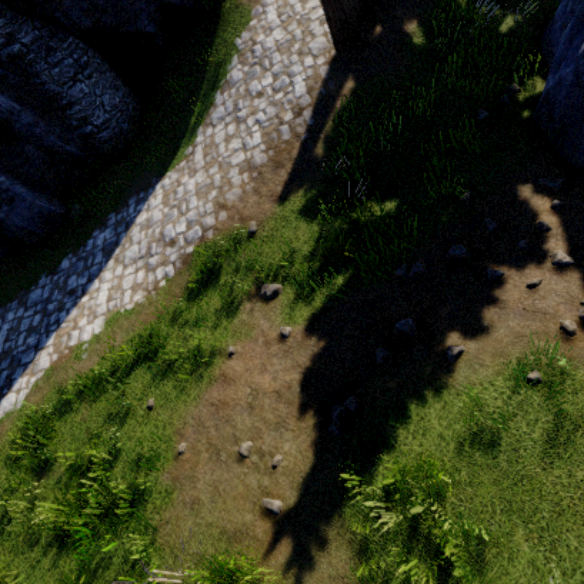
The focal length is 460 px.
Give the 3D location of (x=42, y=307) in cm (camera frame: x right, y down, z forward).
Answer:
(-587, 35, 1028)

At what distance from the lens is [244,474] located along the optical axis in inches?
260

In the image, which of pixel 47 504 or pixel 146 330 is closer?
pixel 47 504

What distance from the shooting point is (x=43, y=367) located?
916 cm

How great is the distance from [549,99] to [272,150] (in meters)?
5.06

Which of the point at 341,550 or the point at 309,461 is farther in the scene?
the point at 309,461

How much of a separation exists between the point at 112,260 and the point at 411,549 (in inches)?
324

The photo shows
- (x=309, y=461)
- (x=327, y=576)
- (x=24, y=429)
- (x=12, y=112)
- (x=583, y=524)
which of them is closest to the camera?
(x=583, y=524)

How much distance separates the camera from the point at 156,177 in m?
11.2

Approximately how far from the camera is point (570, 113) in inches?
290

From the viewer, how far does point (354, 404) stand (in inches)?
255

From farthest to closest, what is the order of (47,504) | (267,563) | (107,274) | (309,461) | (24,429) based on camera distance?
(107,274), (24,429), (47,504), (309,461), (267,563)

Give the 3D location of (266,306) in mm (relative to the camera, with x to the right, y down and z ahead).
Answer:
(-494, 225, 8103)

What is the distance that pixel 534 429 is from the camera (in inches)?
220

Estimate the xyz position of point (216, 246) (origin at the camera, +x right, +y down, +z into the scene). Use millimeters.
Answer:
(-1568, -949, 9092)

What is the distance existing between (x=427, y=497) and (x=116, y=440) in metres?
4.97

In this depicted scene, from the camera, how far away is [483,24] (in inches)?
389

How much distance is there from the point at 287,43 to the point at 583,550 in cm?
1044

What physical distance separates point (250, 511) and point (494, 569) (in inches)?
114

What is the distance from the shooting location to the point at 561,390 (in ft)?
18.8

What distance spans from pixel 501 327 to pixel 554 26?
21.7ft

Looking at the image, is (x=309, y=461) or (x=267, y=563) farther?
(x=309, y=461)

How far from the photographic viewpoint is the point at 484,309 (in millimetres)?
6616
